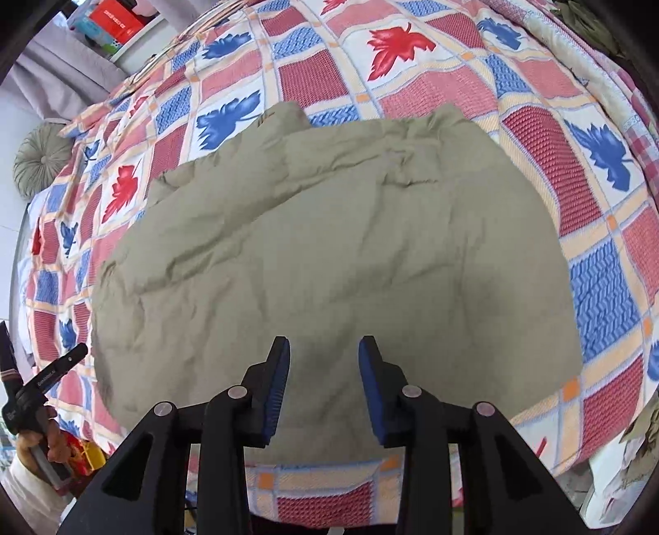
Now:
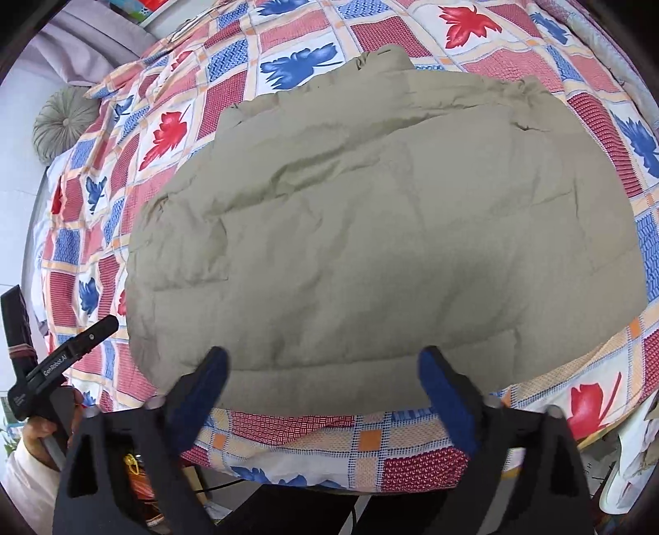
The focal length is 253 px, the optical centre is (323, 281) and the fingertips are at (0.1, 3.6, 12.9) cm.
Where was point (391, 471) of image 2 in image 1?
[283, 507]
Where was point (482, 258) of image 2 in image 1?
[316, 350]
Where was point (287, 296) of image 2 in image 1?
[177, 370]
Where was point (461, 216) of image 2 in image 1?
[300, 309]
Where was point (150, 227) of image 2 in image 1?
[103, 291]
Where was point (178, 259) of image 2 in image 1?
[118, 327]
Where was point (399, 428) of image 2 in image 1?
[286, 475]
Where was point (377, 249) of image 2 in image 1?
[230, 339]
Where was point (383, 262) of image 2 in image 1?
[234, 351]
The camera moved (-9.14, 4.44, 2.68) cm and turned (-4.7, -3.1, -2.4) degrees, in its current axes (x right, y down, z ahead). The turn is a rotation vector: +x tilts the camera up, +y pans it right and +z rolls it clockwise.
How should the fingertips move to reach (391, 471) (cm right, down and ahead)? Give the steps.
Match in image 1: (283, 507)
Lens distortion: too large to triangulate
Depth ≈ 15.5 cm
Right of the camera ≈ 5.5 cm
Down from the camera ≈ 15.3 cm
Offset = (right, down, depth) − fingertips = (5.5, 15.3, 15.5) − (0.1, 3.6, 12.9) = (5.4, 11.7, 2.6) cm
Would the fingertips close on that exact spot? no
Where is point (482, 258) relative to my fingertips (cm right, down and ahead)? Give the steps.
Match in image 1: (316, 350)
Lens distortion: too large to triangulate
Depth ≈ 13.0 cm
Right of the camera ≈ 9.6 cm
Down from the camera ≈ -1.4 cm
Offset = (right, down, depth) − fingertips = (9.6, -1.4, 13.0) − (0.1, 3.6, 12.9) = (9.5, -5.0, 0.1) cm
Would the fingertips close on that exact spot? no
